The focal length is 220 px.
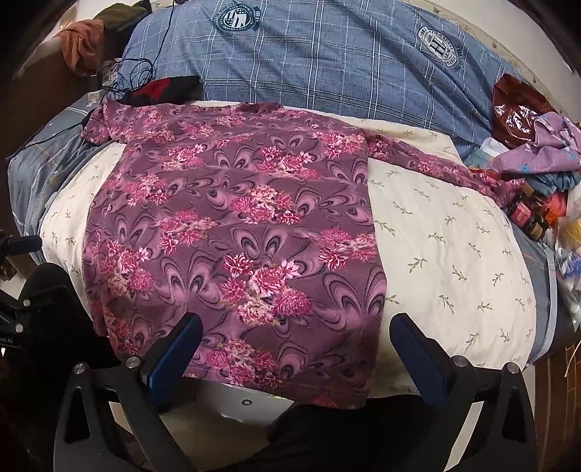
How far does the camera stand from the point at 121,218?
0.632 feet

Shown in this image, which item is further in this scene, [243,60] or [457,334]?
[243,60]

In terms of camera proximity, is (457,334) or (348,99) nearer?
(457,334)

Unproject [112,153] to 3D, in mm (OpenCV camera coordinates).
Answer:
(-348, -179, 296)

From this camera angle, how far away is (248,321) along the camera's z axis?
17.4 centimetres

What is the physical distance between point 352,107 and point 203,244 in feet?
1.530

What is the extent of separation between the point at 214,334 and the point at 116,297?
11.2 cm

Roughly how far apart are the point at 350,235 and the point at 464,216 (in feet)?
0.646

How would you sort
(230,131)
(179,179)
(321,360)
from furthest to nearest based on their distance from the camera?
(230,131), (179,179), (321,360)

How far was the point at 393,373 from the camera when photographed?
0.516 feet

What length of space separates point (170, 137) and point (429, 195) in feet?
1.327

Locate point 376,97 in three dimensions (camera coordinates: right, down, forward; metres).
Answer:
(0.196, -0.352, 0.415)

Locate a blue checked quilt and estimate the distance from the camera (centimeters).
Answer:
[326,61], 38.1 centimeters

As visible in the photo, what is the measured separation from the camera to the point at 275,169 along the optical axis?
0.859ft

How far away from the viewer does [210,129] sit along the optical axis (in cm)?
33.1

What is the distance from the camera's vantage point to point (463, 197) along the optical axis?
0.276m

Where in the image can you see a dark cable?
(134, 73)

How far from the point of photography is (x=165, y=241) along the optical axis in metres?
0.187

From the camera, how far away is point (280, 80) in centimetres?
42.2
